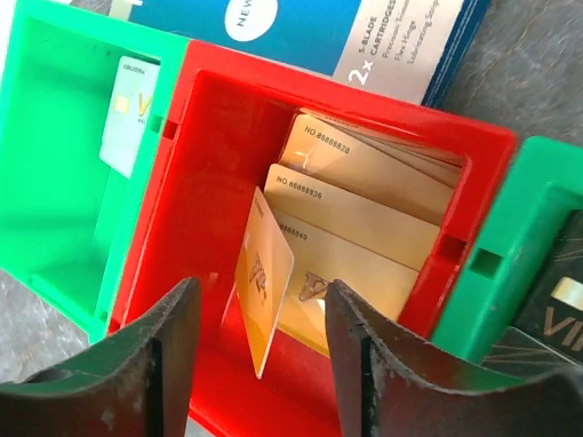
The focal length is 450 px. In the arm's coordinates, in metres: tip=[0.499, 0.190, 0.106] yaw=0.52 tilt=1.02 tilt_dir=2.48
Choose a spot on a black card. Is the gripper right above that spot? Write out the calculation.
Black card: at (578, 307)
Going straight down, the gripper lands at: (287, 286)
Error right in the picture ≈ 0.092 m
Error up in the picture ≈ -0.008 m
Picture right, in the arm's axes = (cos(yaw), sin(yaw)) = (cos(0.52), sin(0.52)) = (0.868, 0.497)
Picture up, in the arm's axes = (-sin(yaw), cos(yaw)) = (-0.497, 0.868)
Move = error right · picture right + error up · picture up = 0.092 · (0.868, 0.497) + (-0.008) · (-0.497, 0.868) = (0.084, 0.039) m
Goal = tip + move = (0.499, 0.190) + (0.084, 0.039) = (0.583, 0.229) m
Length of the move = √(0.084² + 0.039²) = 0.093 m
Lined up (within 0.02 m)? 0.093 ≥ 0.02, so no
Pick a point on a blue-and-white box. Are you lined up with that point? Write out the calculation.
Blue-and-white box: at (361, 9)
Going straight down, the gripper lands at: (287, 286)
Error right in the picture ≈ 0.018 m
Error up in the picture ≈ 0.113 m
Picture right, in the arm's axes = (cos(yaw), sin(yaw)) = (cos(0.52), sin(0.52)) = (0.868, 0.497)
Picture up, in the arm's axes = (-sin(yaw), cos(yaw)) = (-0.497, 0.868)
Move = error right · picture right + error up · picture up = 0.018 · (0.868, 0.497) + 0.113 · (-0.497, 0.868) = (-0.041, 0.107) m
Goal = tip + move = (0.499, 0.190) + (-0.041, 0.107) = (0.458, 0.297) m
Length of the move = √((-0.041)² + 0.107²) = 0.115 m
Lined up (within 0.02 m)? 0.115 ≥ 0.02, so no
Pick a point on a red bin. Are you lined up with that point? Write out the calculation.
Red bin: at (202, 181)
Going straight down, the gripper lands at: (287, 286)
Error right in the picture ≈ -0.045 m
Error up in the picture ≈ 0.043 m
Picture right, in the arm's axes = (cos(yaw), sin(yaw)) = (cos(0.52), sin(0.52)) = (0.868, 0.497)
Picture up, in the arm's axes = (-sin(yaw), cos(yaw)) = (-0.497, 0.868)
Move = error right · picture right + error up · picture up = -0.045 · (0.868, 0.497) + 0.043 · (-0.497, 0.868) = (-0.060, 0.015) m
Goal = tip + move = (0.499, 0.190) + (-0.060, 0.015) = (0.439, 0.205) m
Length of the move = √((-0.060)² + 0.015²) = 0.062 m
Lined up (within 0.02 m)? 0.062 ≥ 0.02, so no
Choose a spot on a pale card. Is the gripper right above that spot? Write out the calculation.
Pale card: at (134, 112)
Going straight down, the gripper lands at: (287, 286)
Error right in the picture ≈ -0.121 m
Error up in the picture ≈ 0.094 m
Picture right, in the arm's axes = (cos(yaw), sin(yaw)) = (cos(0.52), sin(0.52)) = (0.868, 0.497)
Picture up, in the arm's axes = (-sin(yaw), cos(yaw)) = (-0.497, 0.868)
Move = error right · picture right + error up · picture up = -0.121 · (0.868, 0.497) + 0.094 · (-0.497, 0.868) = (-0.152, 0.021) m
Goal = tip + move = (0.499, 0.190) + (-0.152, 0.021) = (0.347, 0.211) m
Length of the move = √((-0.152)² + 0.021²) = 0.153 m
Lined up (within 0.02 m)? 0.153 ≥ 0.02, so no
